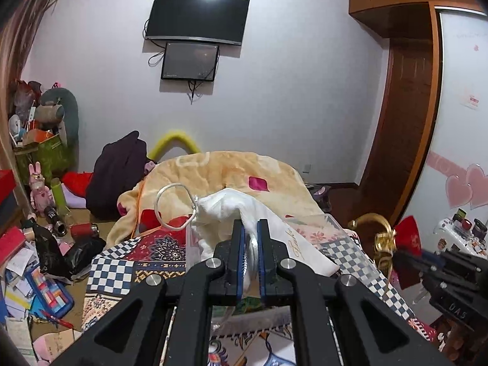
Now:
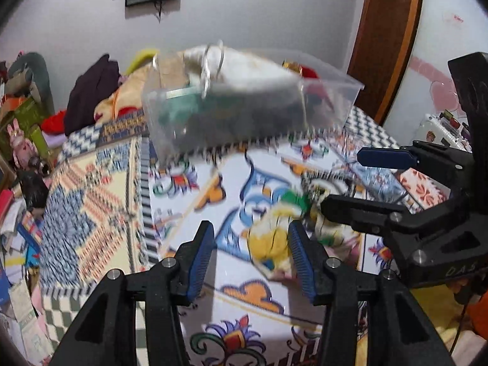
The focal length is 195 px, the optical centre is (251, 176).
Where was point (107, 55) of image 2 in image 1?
[137, 132]
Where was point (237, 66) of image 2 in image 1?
hidden
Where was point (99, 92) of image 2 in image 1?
[125, 174]
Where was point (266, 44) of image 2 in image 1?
[291, 138]
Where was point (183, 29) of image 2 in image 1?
[213, 115]
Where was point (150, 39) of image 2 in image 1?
[180, 119]
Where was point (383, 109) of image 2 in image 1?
[399, 208]
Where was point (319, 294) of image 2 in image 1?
on the gripper
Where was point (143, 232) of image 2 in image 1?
out of view
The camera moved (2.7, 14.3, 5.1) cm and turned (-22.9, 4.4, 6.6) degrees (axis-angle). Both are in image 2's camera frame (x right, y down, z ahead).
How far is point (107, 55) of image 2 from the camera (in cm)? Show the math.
Match in image 1: (137, 132)
Lens distortion: too large to triangulate
Depth by eye ~ 62.2 cm
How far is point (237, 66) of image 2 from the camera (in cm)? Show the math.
Match in image 1: hidden, so can't triangulate
Depth by eye ~ 17.9 cm
